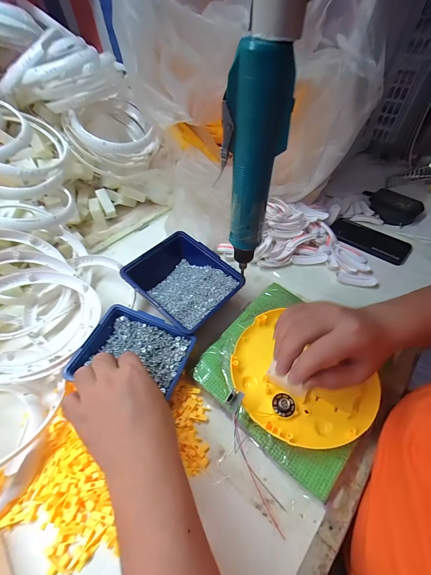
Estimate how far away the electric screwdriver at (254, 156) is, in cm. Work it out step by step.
Edge pixels: (270, 41), (240, 265)
Physical size across the view: about 18.9 cm
Size in the image = sqrt((270 - 240)^2 + (265 - 41)^2) = 226 px
Focal length: about 260 px
Depth = focal length * physical size / size in the image = 260 * 18.9 / 226 = 21.7 cm
